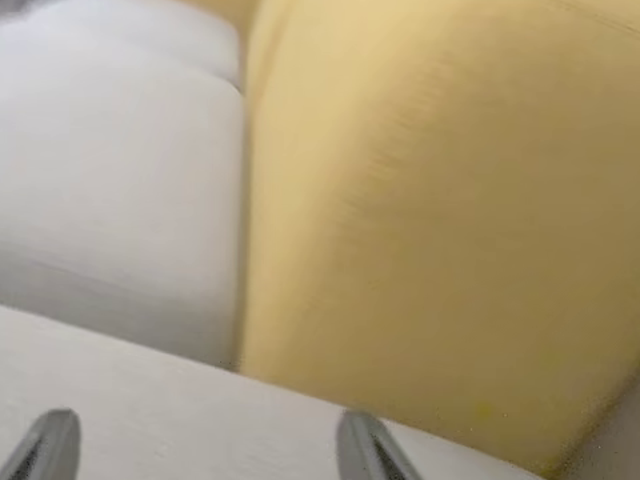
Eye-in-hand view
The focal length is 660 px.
Please report the distance between the lens and the surface at (26,316). Measure in metres.

0.414 metres.

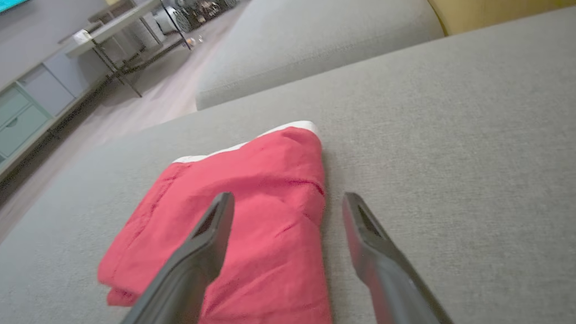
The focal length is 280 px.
Please report the distance between the lens and the surface at (204,166). Measure in metres.

0.241 metres.

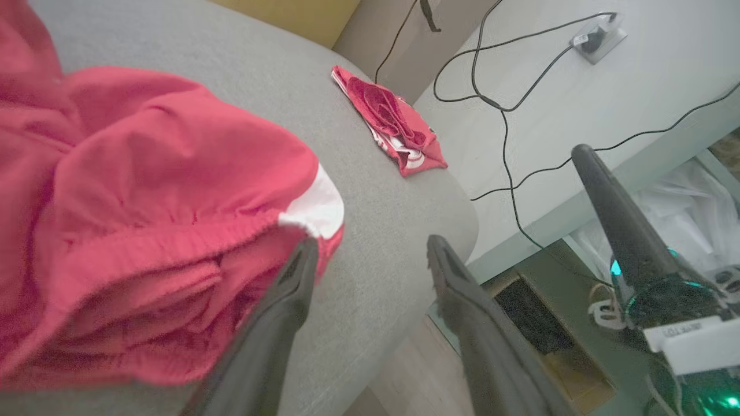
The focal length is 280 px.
Please report the distance between the lens and the surface at (303,201). Measure in metres.

0.157 metres.

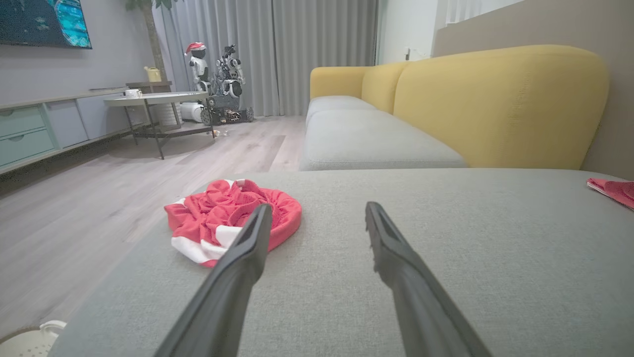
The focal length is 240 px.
Please report the distance between the lens and the surface at (264,19). Measure in metres.

3.315 metres.

